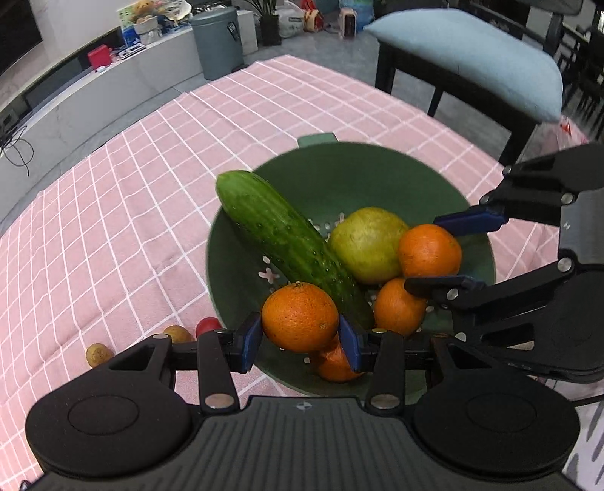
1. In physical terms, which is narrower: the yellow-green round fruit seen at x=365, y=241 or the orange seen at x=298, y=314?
The orange
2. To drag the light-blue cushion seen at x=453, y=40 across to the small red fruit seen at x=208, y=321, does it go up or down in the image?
Down
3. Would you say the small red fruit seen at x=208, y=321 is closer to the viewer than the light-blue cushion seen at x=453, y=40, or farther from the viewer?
Closer
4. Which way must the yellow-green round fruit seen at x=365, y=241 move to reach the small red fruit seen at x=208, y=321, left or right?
Left
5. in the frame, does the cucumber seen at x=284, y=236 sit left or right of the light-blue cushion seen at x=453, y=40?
Left
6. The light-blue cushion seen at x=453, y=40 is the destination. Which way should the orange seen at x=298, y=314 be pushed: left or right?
Right
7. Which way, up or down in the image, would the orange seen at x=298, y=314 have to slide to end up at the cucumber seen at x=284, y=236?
Up
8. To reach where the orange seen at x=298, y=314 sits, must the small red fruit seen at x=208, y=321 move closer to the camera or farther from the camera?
Closer
